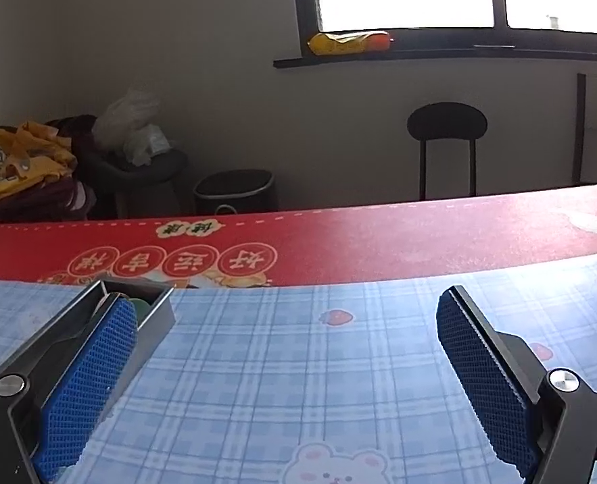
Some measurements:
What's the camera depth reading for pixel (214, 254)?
Its depth is about 0.518 meters.

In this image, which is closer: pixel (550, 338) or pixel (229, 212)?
Pixel (550, 338) is closest.

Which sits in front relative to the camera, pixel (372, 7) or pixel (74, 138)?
Closer: pixel (74, 138)

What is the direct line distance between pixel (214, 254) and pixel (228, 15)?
Looks like 0.929 meters.

